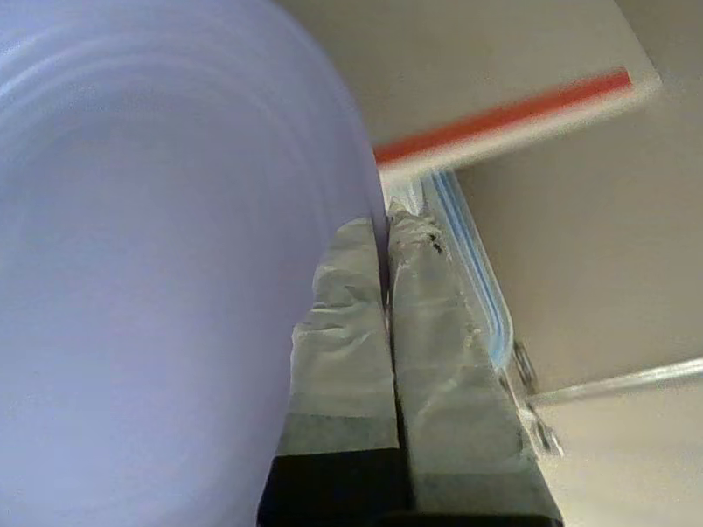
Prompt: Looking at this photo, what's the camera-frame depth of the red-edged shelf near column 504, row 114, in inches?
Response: about 8.2 in

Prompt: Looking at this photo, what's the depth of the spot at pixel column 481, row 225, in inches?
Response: about 17.0 in

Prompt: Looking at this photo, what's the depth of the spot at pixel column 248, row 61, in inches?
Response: about 6.3 in

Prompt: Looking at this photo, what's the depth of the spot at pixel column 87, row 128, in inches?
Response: about 7.2 in

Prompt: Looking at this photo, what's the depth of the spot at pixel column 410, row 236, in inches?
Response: about 4.5 in

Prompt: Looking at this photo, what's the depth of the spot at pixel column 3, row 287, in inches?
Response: about 7.1 in

